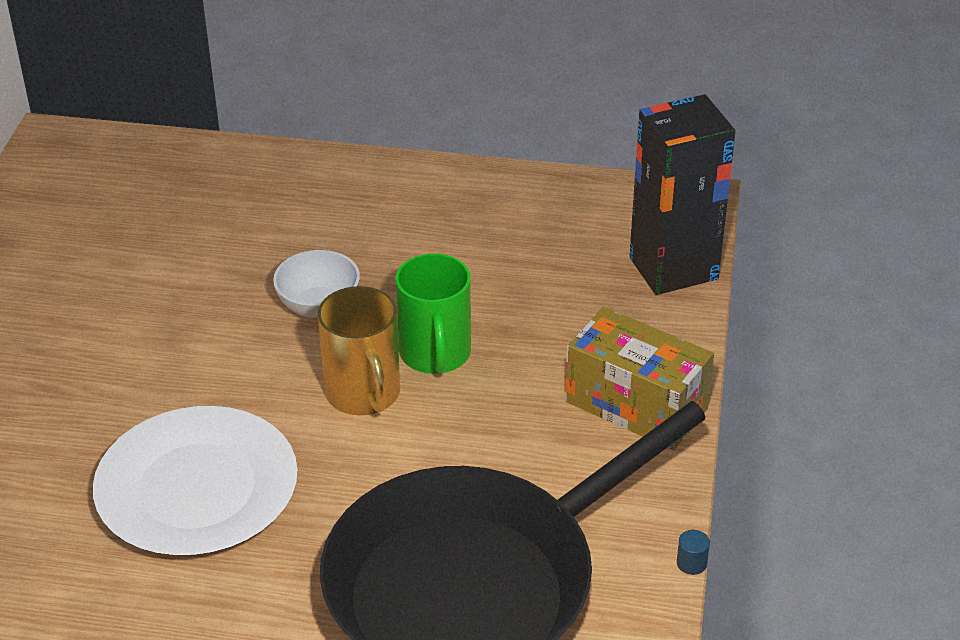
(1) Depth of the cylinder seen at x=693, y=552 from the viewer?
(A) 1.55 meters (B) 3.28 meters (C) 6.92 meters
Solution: A
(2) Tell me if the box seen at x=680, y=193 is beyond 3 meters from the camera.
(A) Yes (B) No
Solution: B
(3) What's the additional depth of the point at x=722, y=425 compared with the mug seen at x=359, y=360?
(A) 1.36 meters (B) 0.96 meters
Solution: A
